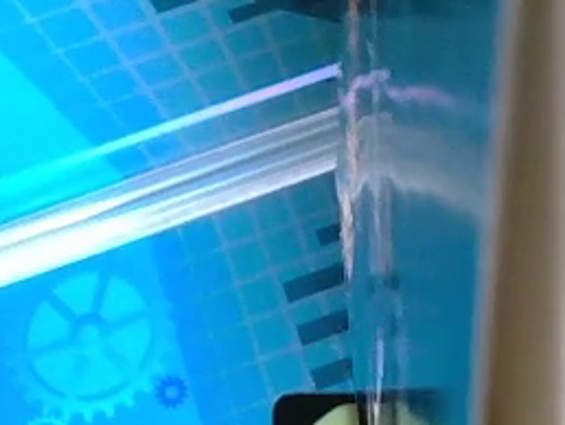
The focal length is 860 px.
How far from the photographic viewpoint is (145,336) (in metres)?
0.81

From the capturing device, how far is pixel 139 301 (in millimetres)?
824

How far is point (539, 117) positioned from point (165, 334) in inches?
30.53

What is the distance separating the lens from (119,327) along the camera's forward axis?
2.692 feet

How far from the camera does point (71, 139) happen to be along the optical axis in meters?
0.76

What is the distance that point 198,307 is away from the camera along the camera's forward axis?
81.1 centimetres

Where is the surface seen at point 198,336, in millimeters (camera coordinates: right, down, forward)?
(-75, 114, 802)

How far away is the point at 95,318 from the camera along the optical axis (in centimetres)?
82.8

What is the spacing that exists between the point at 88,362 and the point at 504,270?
794 millimetres

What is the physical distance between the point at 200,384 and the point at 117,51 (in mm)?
298

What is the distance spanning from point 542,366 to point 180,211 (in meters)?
0.79

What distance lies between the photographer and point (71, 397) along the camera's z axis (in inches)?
31.79

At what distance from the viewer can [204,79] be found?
725 millimetres

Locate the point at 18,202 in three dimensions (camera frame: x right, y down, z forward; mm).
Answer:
(-231, -6, 823)

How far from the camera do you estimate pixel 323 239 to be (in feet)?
2.64

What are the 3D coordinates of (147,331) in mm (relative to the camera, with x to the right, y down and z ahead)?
(-121, 111, 813)

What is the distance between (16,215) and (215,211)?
0.18 m

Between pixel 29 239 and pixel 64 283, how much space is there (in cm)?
5.0
